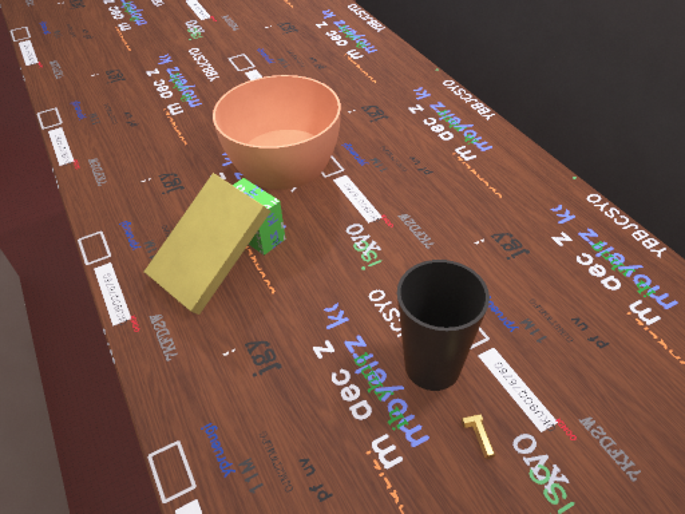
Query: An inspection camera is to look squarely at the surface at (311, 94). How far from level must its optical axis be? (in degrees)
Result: 7
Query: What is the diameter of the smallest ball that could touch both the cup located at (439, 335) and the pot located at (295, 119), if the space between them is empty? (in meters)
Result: 0.24
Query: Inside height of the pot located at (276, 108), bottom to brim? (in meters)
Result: 0.07
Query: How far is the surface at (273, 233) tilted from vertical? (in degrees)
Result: 0
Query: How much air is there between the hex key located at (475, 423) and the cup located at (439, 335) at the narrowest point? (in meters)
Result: 0.03
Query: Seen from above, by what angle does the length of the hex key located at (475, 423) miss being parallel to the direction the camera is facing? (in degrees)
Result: 9
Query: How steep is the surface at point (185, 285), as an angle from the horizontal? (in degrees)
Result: 30
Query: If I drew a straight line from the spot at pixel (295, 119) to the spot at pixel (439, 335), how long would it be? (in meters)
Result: 0.44
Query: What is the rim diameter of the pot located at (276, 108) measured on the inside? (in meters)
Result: 0.15
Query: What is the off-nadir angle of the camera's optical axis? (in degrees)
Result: 43
